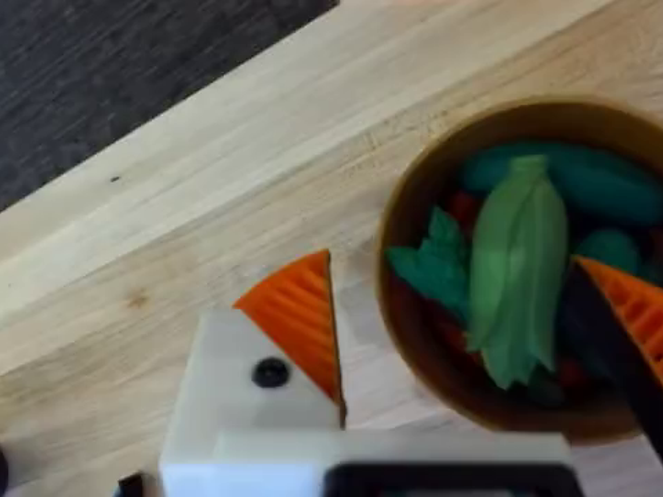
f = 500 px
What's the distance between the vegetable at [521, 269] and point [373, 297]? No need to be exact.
It's about 6 inches.
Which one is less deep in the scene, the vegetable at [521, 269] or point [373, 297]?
The vegetable at [521, 269] sits closer.
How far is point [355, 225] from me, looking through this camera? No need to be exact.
It's 13 inches away.
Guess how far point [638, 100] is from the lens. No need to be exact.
11 inches.
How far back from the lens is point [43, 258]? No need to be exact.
17 inches.
